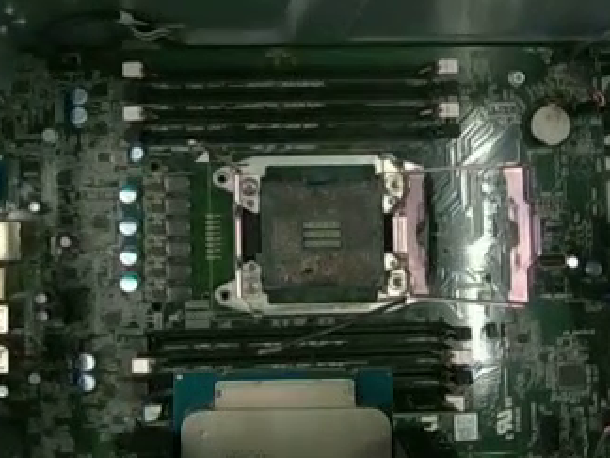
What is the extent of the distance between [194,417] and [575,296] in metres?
0.278

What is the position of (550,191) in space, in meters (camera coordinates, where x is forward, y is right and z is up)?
(0.380, 0.121, 0.019)

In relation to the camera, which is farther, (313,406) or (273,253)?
(273,253)

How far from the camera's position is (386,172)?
14.36 inches

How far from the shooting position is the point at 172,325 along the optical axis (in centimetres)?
35.7

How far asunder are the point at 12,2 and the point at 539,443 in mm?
314

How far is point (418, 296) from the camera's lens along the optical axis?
0.369 meters

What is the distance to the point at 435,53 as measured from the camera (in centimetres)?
36.8

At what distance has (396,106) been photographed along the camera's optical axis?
36.5 centimetres

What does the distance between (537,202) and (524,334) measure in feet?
0.212

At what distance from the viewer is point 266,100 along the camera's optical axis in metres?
0.358

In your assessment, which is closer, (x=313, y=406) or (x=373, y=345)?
(x=313, y=406)

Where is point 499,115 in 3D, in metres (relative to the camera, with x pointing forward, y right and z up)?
(0.375, 0.096, 0.056)

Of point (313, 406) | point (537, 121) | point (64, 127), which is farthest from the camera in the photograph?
point (537, 121)

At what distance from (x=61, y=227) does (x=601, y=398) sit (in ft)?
0.907

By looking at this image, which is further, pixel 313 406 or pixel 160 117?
pixel 160 117

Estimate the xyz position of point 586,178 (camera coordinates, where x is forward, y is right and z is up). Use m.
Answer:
(0.382, 0.139, 0.026)

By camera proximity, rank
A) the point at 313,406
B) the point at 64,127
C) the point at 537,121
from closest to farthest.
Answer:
the point at 313,406 → the point at 64,127 → the point at 537,121

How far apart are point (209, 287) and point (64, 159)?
0.304ft

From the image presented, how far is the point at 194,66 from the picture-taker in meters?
0.353

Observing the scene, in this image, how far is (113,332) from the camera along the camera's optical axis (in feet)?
1.157

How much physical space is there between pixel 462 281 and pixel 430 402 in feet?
0.196

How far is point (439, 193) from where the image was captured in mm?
372
